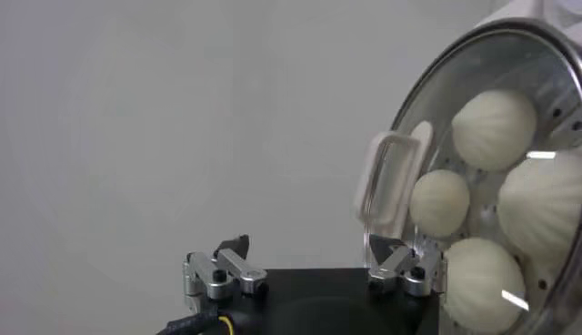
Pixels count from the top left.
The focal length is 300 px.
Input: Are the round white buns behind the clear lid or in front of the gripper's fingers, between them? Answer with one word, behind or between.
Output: Behind
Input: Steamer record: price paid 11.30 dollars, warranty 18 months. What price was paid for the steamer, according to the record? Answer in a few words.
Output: 11.30 dollars
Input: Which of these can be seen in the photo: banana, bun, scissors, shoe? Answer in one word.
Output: Bun
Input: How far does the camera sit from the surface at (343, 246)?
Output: Roughly 584 mm.
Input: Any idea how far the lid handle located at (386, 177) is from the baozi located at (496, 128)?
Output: Roughly 157 mm.
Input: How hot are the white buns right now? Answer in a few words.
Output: Can't tell from the photo
